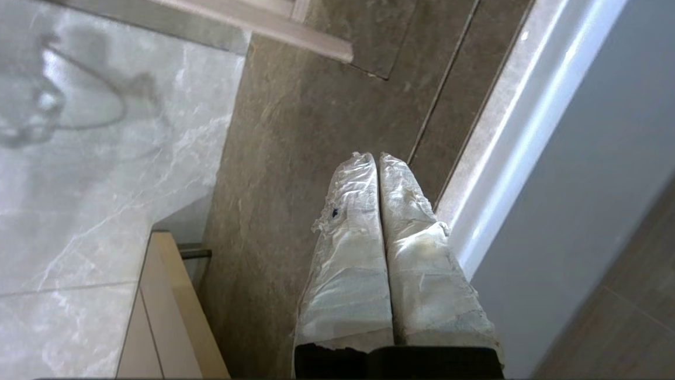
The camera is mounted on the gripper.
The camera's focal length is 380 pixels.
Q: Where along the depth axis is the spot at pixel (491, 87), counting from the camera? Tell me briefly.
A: 36.1 cm, roughly.
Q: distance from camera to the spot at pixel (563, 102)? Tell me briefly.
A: Estimated at 37.2 cm.
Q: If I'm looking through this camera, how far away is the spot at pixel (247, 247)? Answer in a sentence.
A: It's 79.5 cm away.
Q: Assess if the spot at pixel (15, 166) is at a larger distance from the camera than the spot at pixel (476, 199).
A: Yes
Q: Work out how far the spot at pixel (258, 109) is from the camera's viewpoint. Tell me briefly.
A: About 76.7 cm.
